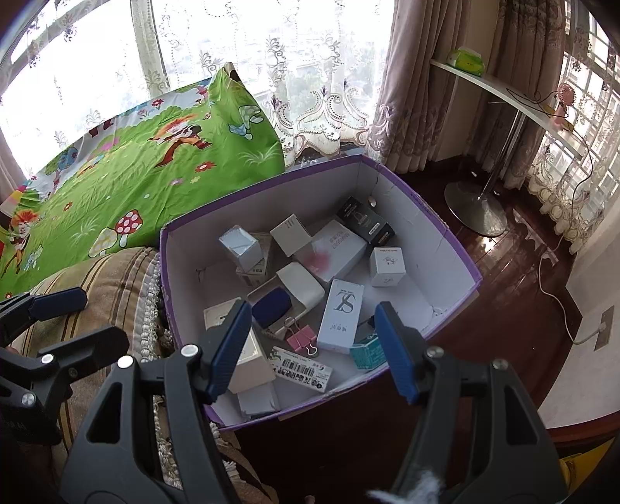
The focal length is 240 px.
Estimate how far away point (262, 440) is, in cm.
55.2
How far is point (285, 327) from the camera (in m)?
0.269
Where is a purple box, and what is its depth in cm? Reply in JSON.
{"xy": [456, 252], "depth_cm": 23.7}
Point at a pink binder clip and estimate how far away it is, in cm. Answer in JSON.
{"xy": [302, 338], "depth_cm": 26.7}
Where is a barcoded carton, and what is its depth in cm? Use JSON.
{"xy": [302, 372], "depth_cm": 23.9}
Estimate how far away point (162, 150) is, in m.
0.398
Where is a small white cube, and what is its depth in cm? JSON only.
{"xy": [386, 266], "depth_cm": 30.3}
